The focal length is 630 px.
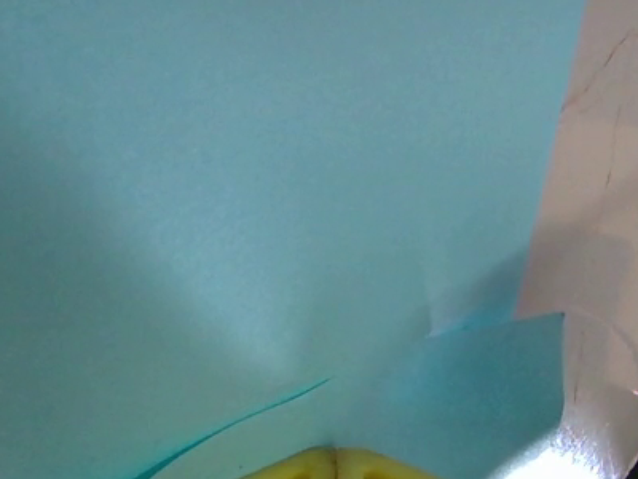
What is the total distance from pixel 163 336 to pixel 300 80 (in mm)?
30

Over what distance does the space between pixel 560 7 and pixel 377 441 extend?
7.9 centimetres

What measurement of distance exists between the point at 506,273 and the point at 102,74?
9.0 cm

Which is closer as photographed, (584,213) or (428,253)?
(428,253)

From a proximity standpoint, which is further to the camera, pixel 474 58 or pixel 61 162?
pixel 474 58

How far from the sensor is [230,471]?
7.6 cm

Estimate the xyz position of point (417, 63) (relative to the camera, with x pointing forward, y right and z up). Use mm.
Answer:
(80, 12, 22)

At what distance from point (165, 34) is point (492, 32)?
0.06 m

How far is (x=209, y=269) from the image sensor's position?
0.06 meters

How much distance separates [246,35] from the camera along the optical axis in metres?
0.06

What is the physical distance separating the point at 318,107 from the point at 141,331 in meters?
0.03

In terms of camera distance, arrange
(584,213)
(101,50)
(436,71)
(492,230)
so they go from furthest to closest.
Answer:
(584,213) → (492,230) → (436,71) → (101,50)

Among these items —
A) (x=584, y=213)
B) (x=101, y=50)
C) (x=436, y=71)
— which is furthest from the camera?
(x=584, y=213)

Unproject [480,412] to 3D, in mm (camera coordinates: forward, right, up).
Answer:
(117, 30, -33)

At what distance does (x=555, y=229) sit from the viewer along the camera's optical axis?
13.3 cm

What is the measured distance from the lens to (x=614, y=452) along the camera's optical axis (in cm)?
27.3

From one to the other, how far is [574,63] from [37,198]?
0.10m

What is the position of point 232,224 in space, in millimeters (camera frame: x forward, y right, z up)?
(64, -9, 2)

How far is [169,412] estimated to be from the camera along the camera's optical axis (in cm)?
6.6

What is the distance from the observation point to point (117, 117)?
2.06 inches

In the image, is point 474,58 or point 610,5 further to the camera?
point 610,5

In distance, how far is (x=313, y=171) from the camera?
7.1 centimetres

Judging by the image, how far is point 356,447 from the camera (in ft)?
0.29
